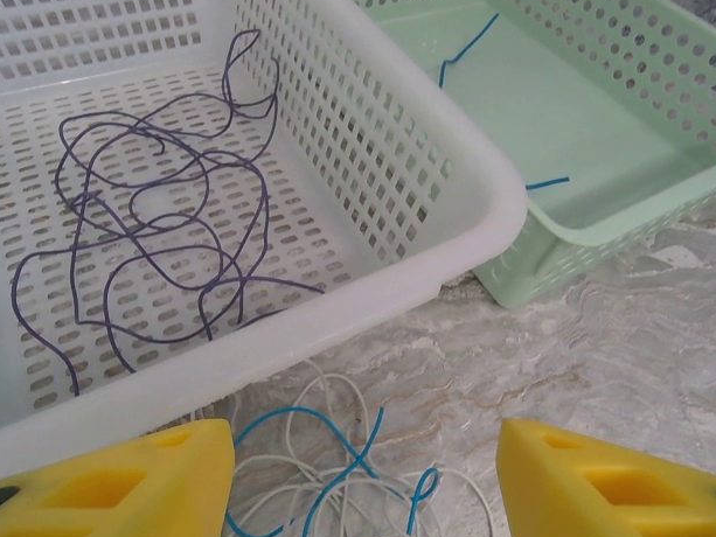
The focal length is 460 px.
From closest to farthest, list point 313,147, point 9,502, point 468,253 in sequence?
point 9,502 < point 468,253 < point 313,147

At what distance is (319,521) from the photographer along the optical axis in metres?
0.20

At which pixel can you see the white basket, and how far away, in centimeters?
(272,343), 13.2 centimeters

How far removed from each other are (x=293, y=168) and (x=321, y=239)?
0.205 feet

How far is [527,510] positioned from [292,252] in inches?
8.36

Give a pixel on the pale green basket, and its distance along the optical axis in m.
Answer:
(610, 220), 0.206 m

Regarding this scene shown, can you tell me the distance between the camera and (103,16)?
329 millimetres

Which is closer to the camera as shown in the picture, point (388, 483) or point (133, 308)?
point (388, 483)

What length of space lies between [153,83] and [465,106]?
0.25 meters

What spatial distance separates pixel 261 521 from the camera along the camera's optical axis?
0.20 m

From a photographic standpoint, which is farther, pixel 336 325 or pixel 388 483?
pixel 388 483

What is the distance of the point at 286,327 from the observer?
135 mm

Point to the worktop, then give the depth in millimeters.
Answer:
[616,378], 253 millimeters

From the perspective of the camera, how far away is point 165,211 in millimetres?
281

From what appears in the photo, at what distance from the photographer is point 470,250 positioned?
16.0 centimetres

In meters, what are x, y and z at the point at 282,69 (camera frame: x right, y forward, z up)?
(-0.051, 0.309, 0.134)

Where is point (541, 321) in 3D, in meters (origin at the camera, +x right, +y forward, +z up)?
(0.108, 0.270, -0.031)

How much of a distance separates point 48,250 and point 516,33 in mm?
448

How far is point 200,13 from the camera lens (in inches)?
14.04

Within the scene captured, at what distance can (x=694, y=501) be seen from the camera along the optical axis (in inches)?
2.38
